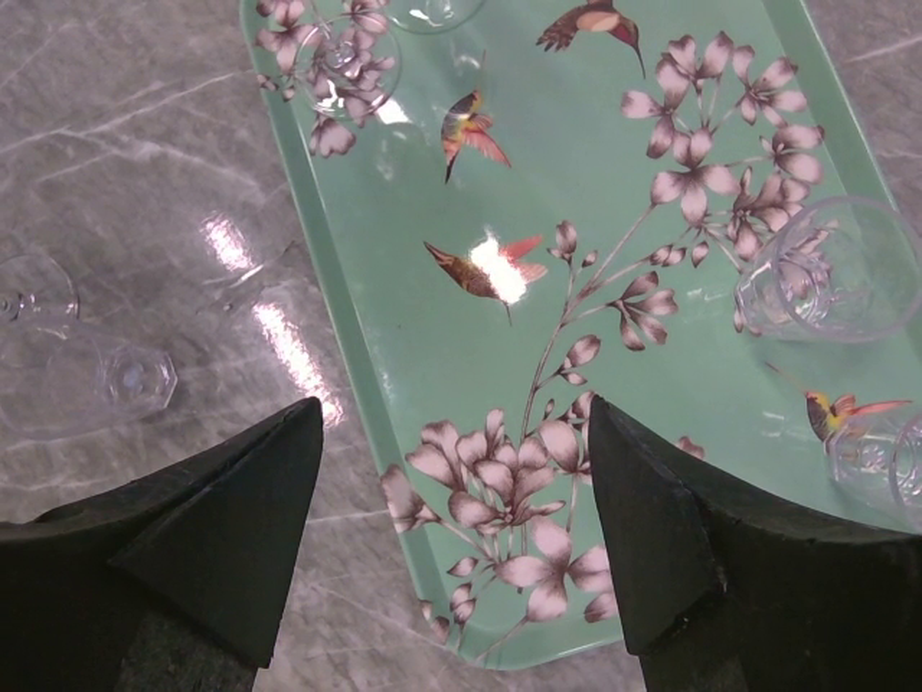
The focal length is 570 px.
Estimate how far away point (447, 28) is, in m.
0.346
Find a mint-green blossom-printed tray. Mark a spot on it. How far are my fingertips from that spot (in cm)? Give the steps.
Where the fingertips would meet: pixel (451, 413), depth ≈ 14.9 cm
Mint-green blossom-printed tray: pixel (497, 294), depth ≈ 32.8 cm
Forward = object depth − fingertip depth = 32.8 − 14.9 = 17.9 cm
Right of the fingertips ≈ 2.0 cm
Down from the fingertips ≈ -4.6 cm
Total distance = √(forward² + right² + down²) = √(17.9² + 2.0² + (-4.6)²) = 18.6 cm
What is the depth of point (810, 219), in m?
0.310
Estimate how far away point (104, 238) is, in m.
0.366
